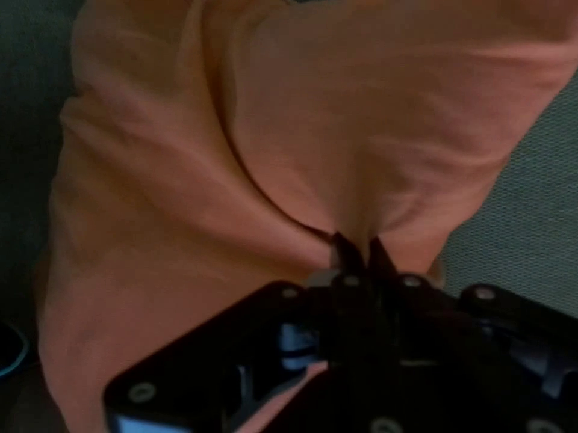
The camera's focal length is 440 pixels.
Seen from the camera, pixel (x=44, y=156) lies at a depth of 464mm.
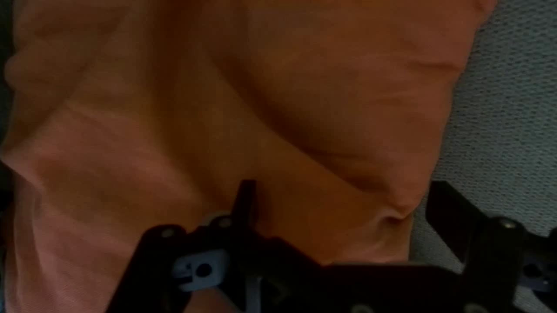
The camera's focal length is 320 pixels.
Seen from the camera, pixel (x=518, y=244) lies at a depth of 99mm.
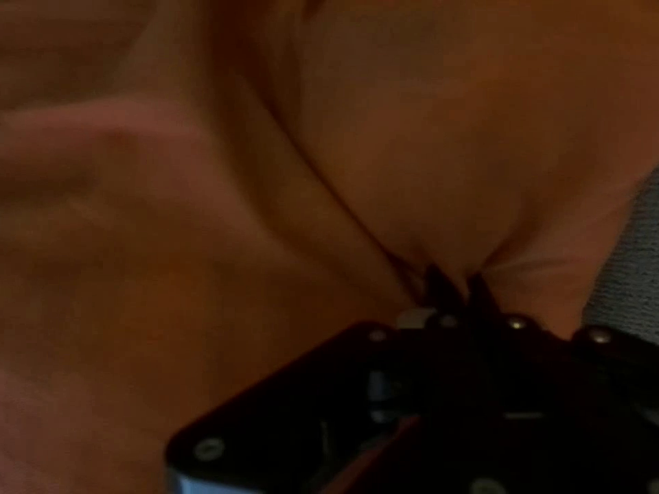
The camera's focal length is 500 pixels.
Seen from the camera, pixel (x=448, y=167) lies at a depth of 154mm.
